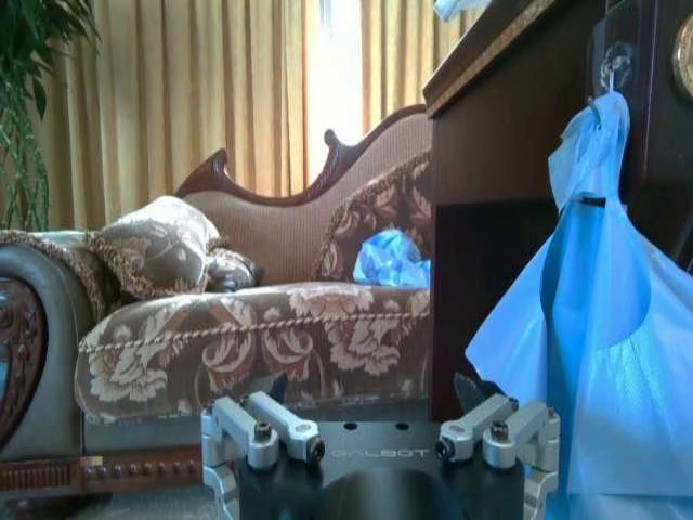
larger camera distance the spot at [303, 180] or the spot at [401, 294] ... the spot at [303, 180]
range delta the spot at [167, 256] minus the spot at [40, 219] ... -0.82 meters
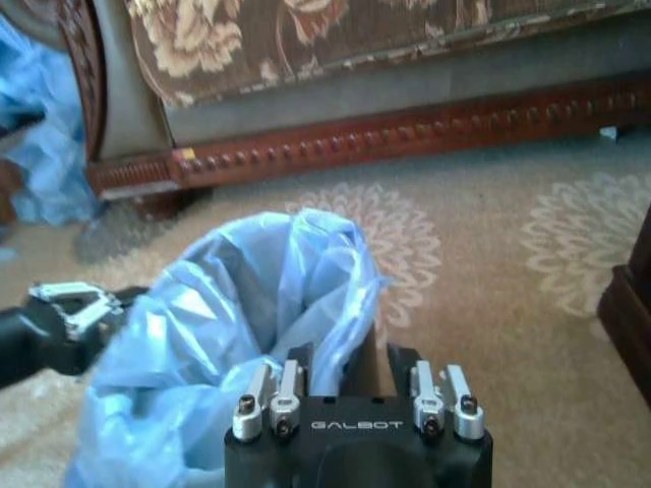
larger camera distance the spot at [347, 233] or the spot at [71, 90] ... the spot at [71, 90]
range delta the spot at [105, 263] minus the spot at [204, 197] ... -0.14 meters
